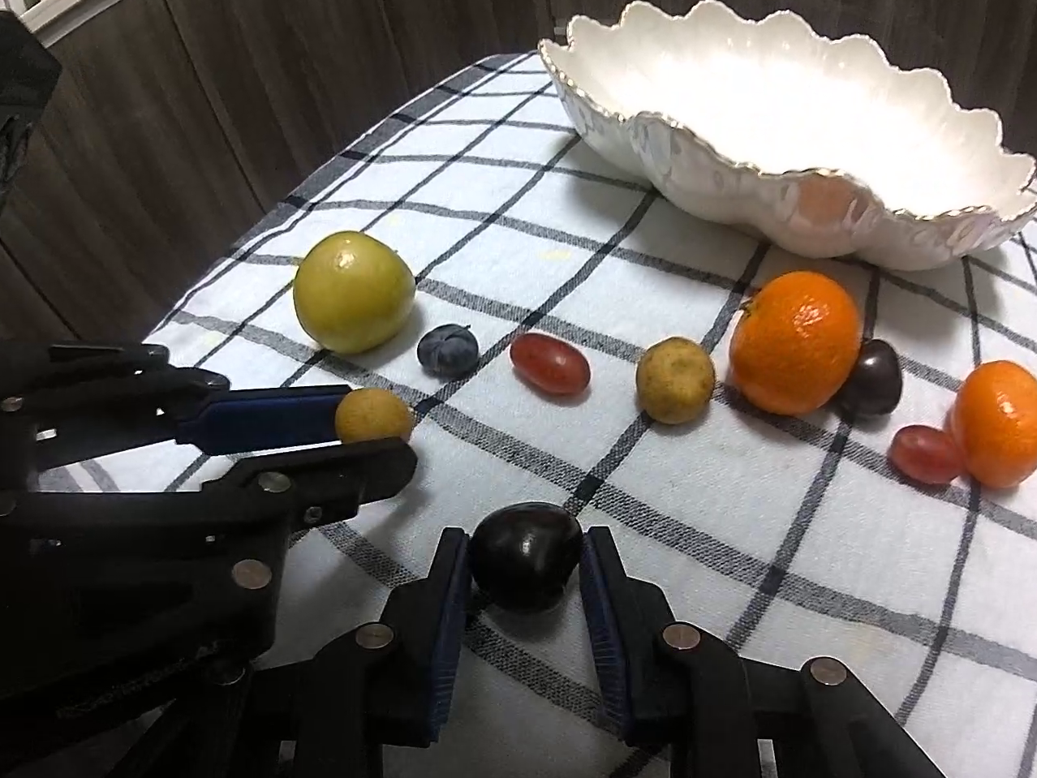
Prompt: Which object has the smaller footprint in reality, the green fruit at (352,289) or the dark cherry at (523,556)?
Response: The dark cherry.

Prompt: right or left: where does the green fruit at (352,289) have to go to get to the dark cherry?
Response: Right.

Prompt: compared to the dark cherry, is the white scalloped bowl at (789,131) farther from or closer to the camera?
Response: Farther.

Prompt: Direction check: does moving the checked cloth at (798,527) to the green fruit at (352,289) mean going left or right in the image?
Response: Left.

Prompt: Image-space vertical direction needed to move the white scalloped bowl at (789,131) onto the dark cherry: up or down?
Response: Down.

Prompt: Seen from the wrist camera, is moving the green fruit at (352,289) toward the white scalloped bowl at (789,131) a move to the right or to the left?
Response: Right.

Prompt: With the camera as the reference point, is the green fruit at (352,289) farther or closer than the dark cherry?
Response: Farther.

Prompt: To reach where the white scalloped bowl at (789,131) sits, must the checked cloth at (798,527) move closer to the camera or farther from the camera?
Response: Farther.

